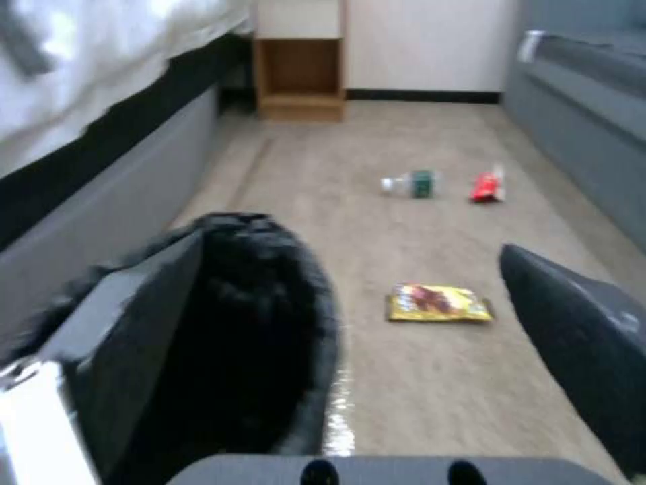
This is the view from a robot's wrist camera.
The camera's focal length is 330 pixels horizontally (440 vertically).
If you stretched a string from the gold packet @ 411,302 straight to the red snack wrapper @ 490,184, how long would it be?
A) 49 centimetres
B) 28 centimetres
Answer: A
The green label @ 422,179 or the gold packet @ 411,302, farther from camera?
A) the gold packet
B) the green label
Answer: B
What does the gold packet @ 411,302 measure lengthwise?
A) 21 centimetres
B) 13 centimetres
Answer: A
